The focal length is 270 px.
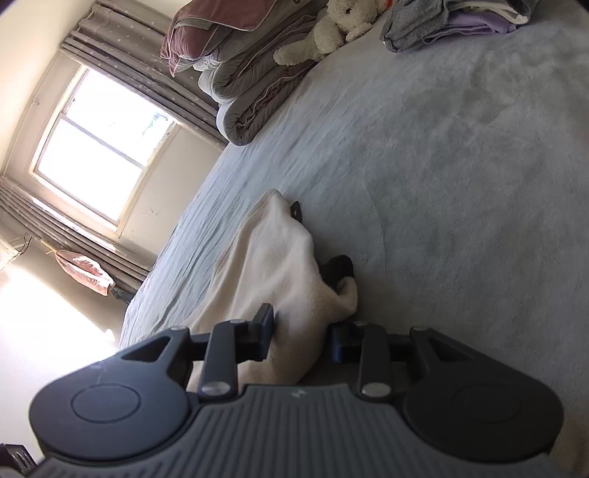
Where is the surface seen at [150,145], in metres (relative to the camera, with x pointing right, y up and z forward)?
(-1.462, 0.986, 2.329)

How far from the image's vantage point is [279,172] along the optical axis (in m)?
0.411

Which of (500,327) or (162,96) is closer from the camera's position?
(500,327)

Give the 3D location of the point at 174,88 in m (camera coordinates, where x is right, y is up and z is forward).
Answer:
(-1.108, 1.412, 2.004)

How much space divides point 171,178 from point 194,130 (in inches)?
21.29

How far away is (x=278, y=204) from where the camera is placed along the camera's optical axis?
0.260 m

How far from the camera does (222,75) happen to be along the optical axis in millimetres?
677

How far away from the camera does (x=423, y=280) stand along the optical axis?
0.121 m

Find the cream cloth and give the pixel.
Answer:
(279, 265)

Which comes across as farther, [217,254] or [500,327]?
[217,254]

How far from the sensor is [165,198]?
8.060 ft

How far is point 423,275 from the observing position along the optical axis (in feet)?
0.403

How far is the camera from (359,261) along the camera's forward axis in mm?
166

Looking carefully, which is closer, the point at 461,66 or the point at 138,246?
the point at 461,66

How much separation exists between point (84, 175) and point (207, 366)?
10.207 feet

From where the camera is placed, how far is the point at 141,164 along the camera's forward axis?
2345 millimetres

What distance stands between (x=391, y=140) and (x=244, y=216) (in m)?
0.290

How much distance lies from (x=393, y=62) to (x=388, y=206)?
247 millimetres
